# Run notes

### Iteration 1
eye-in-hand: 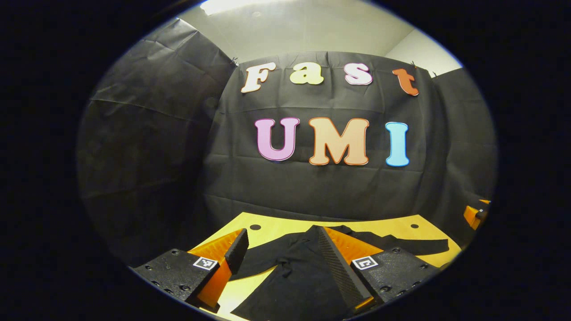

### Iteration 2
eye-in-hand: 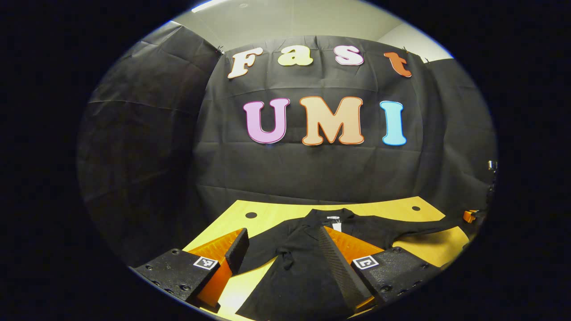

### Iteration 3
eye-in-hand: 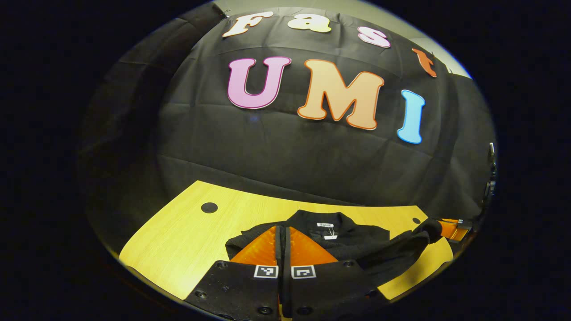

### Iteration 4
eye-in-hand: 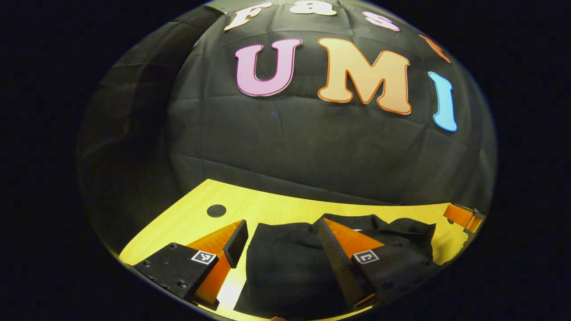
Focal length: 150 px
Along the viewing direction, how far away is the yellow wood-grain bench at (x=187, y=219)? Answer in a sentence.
The depth of the yellow wood-grain bench at (x=187, y=219) is 25.2 cm.
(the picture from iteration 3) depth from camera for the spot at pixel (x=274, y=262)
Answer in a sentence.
The distance from the camera to the spot at pixel (x=274, y=262) is 7.4 cm.
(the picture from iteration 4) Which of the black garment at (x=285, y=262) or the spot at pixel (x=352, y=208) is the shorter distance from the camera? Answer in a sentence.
Between the black garment at (x=285, y=262) and the spot at pixel (x=352, y=208), the one that comes first in depth is the black garment at (x=285, y=262).
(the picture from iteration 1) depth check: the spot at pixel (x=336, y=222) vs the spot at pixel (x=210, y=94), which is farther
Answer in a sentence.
As for the spot at pixel (x=336, y=222) and the spot at pixel (x=210, y=94), the farther away is the spot at pixel (x=210, y=94).
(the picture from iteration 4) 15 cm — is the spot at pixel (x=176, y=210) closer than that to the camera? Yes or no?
no
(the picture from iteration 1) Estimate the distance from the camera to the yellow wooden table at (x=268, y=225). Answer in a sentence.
The yellow wooden table at (x=268, y=225) lies at roughly 60.1 cm from the camera.
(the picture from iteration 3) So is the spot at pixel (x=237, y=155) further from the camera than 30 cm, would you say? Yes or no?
yes
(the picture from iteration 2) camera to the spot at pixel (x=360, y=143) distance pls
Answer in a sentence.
Along the camera's viewing axis, the spot at pixel (x=360, y=143) is 66.4 cm out.
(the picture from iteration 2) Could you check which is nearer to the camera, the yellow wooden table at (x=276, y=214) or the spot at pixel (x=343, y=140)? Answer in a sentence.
In the comparison between the yellow wooden table at (x=276, y=214) and the spot at pixel (x=343, y=140), the closer to the camera is the yellow wooden table at (x=276, y=214).
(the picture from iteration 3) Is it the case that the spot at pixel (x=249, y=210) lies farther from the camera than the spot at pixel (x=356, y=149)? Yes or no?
no
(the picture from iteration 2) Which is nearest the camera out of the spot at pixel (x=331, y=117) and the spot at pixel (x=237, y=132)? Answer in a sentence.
Of the spot at pixel (x=237, y=132) and the spot at pixel (x=331, y=117), the one nearer the lens is the spot at pixel (x=331, y=117).
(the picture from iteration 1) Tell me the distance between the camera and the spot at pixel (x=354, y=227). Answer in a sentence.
In camera coordinates, the spot at pixel (x=354, y=227) has a depth of 54.9 cm.
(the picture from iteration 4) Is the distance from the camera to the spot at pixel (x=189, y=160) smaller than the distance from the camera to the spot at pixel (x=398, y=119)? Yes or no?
no
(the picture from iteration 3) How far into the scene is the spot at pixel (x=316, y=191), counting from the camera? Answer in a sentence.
Looking through the camera, the spot at pixel (x=316, y=191) is about 59.8 cm away.
